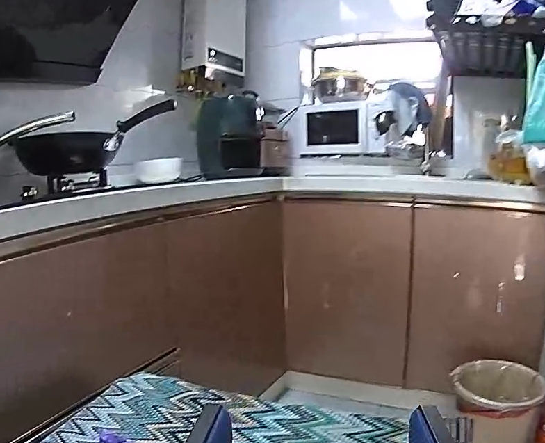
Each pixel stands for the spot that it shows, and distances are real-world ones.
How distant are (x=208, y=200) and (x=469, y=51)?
1.052 m

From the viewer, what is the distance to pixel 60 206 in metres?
0.695

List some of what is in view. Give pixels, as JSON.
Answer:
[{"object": "beige lined bin", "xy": [498, 403]}]

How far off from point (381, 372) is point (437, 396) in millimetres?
219

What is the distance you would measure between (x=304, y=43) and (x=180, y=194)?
1.363m

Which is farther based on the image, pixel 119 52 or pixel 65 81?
pixel 119 52

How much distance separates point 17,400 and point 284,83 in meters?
1.849

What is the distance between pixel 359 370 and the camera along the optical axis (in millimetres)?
1431

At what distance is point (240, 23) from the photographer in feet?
6.396

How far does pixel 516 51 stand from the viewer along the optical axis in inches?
48.46

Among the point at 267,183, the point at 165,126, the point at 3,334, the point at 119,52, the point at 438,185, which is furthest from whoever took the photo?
the point at 165,126

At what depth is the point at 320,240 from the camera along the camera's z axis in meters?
1.449

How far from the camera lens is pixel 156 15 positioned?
65.53 inches

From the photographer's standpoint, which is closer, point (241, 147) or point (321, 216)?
point (321, 216)

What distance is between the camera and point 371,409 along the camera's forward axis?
4.565ft

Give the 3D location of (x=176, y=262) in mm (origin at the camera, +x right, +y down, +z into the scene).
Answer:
(-230, 92, 1002)

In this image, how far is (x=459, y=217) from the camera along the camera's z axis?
1220 millimetres

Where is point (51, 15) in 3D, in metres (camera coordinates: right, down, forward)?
(-0.662, -0.642, 1.047)
